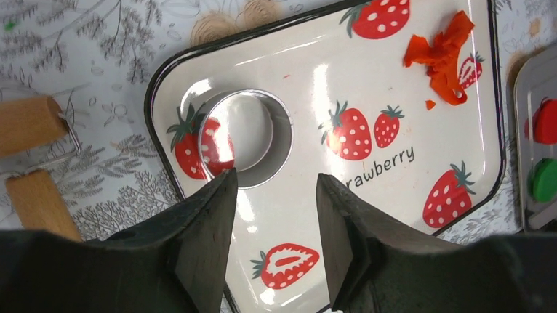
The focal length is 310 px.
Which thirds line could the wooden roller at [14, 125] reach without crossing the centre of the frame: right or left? left
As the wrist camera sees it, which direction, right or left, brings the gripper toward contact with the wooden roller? left
